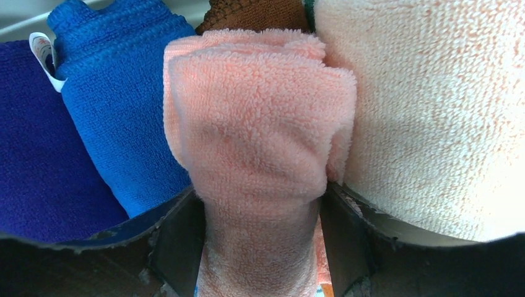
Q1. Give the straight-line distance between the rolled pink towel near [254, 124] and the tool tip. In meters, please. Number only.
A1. 0.063

